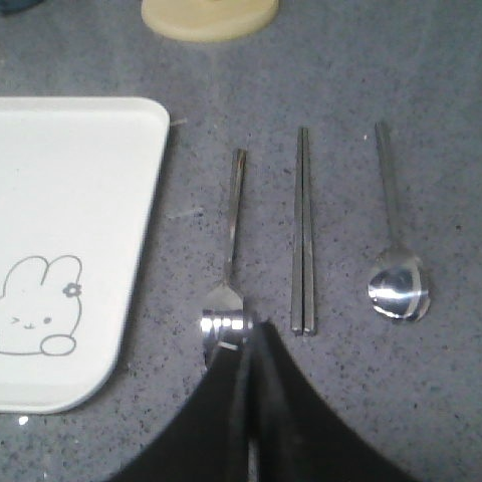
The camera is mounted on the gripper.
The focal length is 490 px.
<question>If the white plate at x=39, y=185 stays put, which way does the fork at x=222, y=311 go to reach it, right or left?</question>
<answer>left</answer>
<question>Starting from the fork at x=222, y=311, which way in the image do you go to reach the white plate at x=39, y=185: up or down?</question>
<answer>up</answer>
